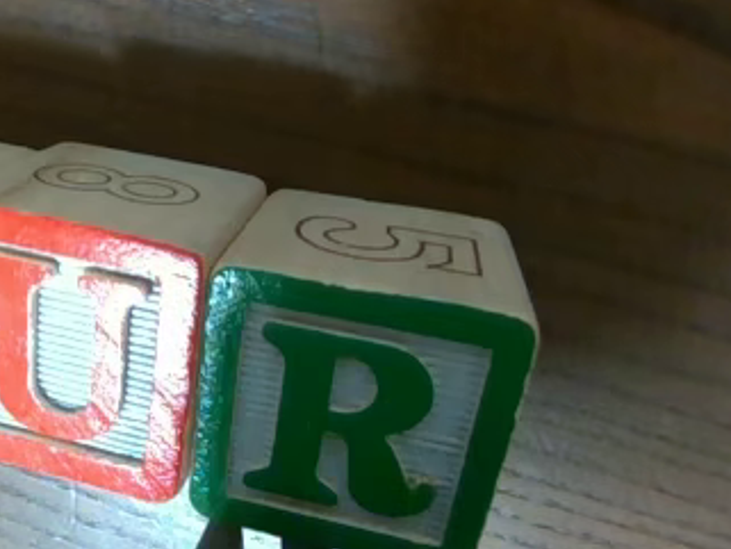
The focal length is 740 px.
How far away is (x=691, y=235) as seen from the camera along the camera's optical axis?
0.308 feet

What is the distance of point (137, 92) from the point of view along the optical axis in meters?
0.092

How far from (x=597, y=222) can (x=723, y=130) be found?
0.052 ft

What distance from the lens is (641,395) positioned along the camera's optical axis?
0.101m

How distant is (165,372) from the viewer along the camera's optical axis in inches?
2.80

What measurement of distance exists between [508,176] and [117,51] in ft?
0.167

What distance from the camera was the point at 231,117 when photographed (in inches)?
3.65

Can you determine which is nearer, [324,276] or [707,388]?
[324,276]

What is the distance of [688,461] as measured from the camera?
0.341 feet

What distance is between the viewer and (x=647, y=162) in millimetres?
92

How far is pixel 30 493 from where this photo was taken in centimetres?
11.6

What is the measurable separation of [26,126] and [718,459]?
0.101 meters

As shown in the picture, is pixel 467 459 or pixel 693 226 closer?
pixel 467 459

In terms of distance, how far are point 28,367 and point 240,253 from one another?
1.01 inches

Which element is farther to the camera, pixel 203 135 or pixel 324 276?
pixel 203 135

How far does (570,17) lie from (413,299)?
0.131 feet

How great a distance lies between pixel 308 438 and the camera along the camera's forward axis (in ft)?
0.236

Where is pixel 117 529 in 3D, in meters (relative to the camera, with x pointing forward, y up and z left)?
(0.117, -0.043, 0.041)

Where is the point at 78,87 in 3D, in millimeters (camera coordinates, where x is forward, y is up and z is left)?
(93, 25, 37)

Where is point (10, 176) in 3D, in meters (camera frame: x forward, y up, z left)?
(0.079, 0.011, 0.040)

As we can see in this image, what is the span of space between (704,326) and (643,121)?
0.027 meters
